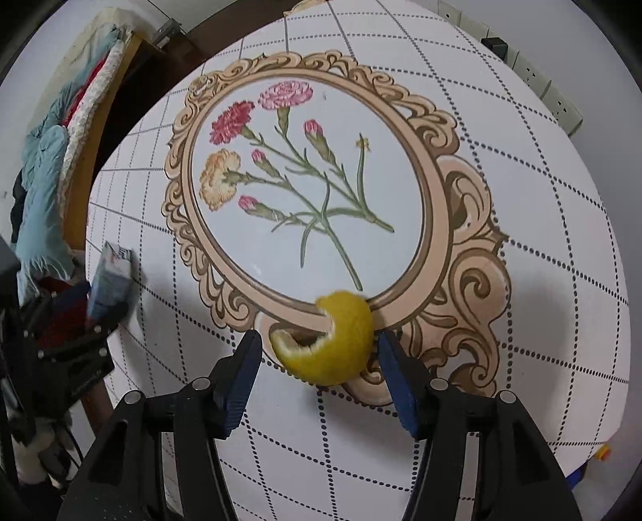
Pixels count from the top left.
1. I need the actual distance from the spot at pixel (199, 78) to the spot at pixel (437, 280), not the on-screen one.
Straight line: 32.2 cm.
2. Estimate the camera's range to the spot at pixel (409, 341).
It's about 12.1 cm away.
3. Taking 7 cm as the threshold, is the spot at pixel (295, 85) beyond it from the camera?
yep
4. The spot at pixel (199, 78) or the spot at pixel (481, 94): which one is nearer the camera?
The spot at pixel (481, 94), I think.
